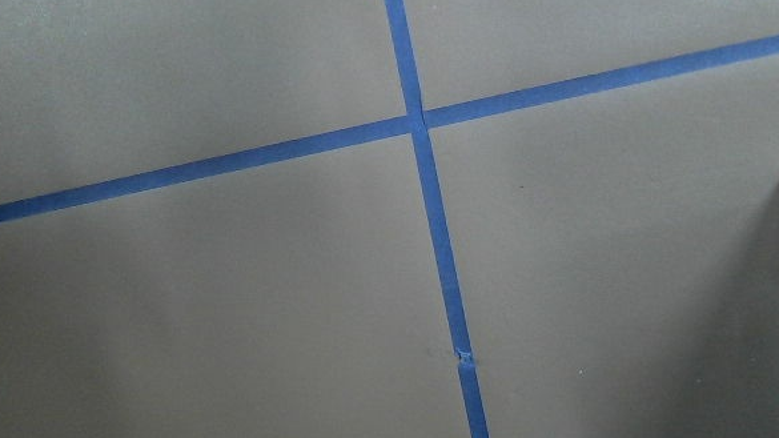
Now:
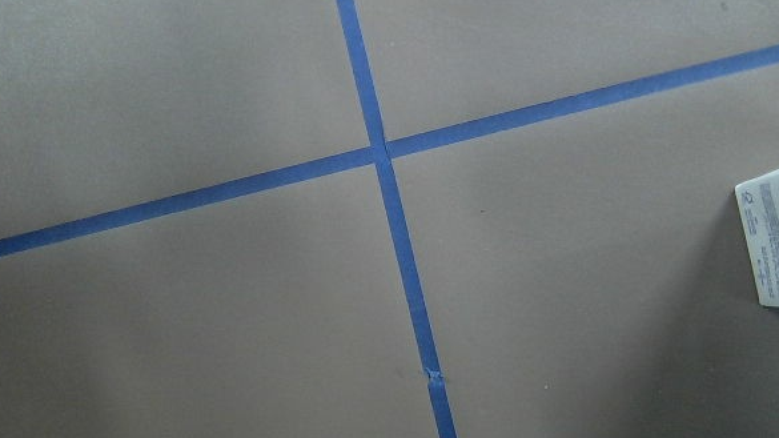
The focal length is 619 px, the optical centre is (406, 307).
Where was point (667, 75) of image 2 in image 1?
[721, 50]
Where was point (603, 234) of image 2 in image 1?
[647, 215]
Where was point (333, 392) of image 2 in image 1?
[359, 370]
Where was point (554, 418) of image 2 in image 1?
[588, 405]
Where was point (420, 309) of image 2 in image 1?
[452, 287]
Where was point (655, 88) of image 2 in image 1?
[708, 63]
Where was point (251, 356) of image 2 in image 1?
[275, 330]
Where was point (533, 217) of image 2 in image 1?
[574, 195]
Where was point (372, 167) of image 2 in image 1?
[407, 136]
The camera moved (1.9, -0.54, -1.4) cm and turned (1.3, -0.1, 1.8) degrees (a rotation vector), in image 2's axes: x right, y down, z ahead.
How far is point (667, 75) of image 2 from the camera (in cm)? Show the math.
Same point in image 1: (721, 50)
Lens distortion: small
Corrected for the turn = (721, 50) rotated by (-1.3, 0.1, -1.8) degrees = (711, 56)
Shift in x = 711 − 667 = 44 px
Pixels from centre = 711 − 406 = 305 px
Depth = (focal length × move right − pixels from centre × move ahead) / shift = (619 × 1.9 − 305 × (-1.4)) / 44 = (1176.1 − (-427)) / 44 = 1603.1 / 44 = 36.4 cm
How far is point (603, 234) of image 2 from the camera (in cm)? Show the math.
Same point in image 1: (647, 215)
Lens distortion: small
Corrected for the turn = (647, 215) rotated by (-1.3, 0.1, -1.8) degrees = (645, 222)
Shift in x = 645 − 603 = 42 px
Pixels from centre = 645 − 406 = 239 px
Depth = (focal length × move right − pixels from centre × move ahead) / shift = (619 × 1.9 − 239 × (-1.4)) / 42 = (1176.1 − (-334.6)) / 42 = 1510.7 / 42 = 36.0 cm
